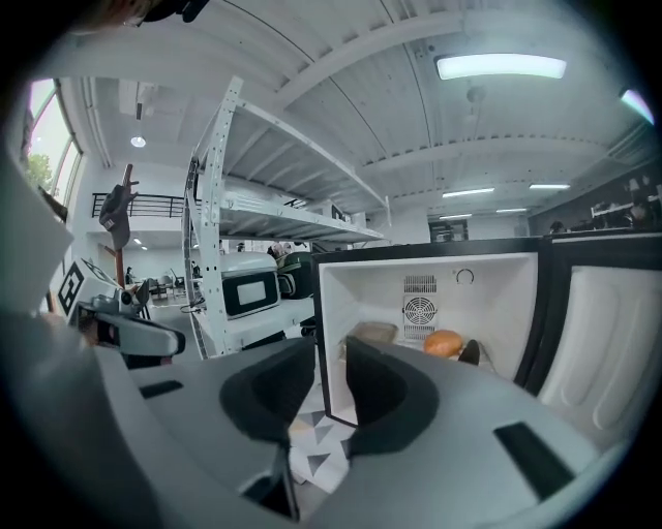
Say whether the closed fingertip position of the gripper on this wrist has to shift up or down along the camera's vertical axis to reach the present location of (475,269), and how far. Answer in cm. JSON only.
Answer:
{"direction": "up", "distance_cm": 3.2}

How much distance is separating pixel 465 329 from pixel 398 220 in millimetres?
4725

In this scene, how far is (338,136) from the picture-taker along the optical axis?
1.813 metres

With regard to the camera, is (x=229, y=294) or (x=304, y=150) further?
(x=304, y=150)

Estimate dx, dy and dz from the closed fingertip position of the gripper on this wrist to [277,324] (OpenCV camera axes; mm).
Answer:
(-184, 176, 415)

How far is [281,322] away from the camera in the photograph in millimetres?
538

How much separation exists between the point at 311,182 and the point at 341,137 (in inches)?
51.42

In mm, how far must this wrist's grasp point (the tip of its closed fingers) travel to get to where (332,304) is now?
234

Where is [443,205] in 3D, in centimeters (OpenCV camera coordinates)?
(316.6, -158.5, 372.0)

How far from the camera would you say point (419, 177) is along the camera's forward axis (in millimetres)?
2855

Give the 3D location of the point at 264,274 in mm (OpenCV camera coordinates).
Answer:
(-285, 56, 636)

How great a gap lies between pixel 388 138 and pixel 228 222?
92.67 inches

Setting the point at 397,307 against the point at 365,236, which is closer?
the point at 397,307

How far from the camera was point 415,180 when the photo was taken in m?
3.022

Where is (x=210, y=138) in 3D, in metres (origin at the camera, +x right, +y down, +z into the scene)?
(-0.592, -0.602, 0.533)

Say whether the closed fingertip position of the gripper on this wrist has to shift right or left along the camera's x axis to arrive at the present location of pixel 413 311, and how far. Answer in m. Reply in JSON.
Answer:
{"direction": "right", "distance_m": 0.236}

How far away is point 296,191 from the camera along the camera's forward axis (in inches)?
51.66

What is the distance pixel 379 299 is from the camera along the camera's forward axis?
0.454 m

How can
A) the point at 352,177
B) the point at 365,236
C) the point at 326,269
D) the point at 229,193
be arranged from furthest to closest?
the point at 365,236
the point at 352,177
the point at 229,193
the point at 326,269

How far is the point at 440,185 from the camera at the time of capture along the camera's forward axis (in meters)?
3.115

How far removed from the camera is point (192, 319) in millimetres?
685

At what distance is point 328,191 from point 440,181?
10.402 ft

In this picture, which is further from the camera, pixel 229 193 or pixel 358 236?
pixel 358 236

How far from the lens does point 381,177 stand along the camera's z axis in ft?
9.659

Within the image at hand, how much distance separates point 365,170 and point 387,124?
3.522 feet

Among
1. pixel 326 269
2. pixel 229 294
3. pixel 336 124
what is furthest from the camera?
pixel 336 124

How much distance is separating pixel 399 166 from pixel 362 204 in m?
1.349
